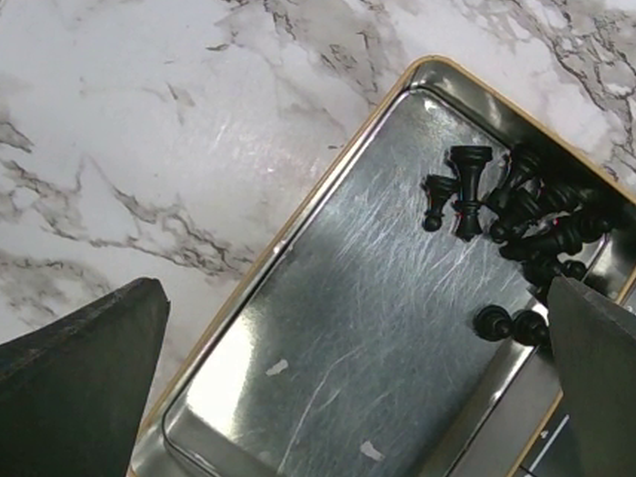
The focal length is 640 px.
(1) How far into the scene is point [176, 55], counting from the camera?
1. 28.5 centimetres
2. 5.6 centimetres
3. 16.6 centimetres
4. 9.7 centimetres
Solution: 1
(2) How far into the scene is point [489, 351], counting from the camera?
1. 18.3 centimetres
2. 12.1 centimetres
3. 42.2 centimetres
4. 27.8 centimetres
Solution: 4
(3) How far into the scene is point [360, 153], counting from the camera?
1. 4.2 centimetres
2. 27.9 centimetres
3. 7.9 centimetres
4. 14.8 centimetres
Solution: 2
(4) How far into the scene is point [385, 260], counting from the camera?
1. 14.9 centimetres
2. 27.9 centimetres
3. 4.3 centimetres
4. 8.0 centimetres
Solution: 2
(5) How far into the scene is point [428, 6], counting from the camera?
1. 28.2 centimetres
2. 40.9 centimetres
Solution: 1
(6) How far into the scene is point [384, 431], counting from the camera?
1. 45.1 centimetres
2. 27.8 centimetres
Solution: 2
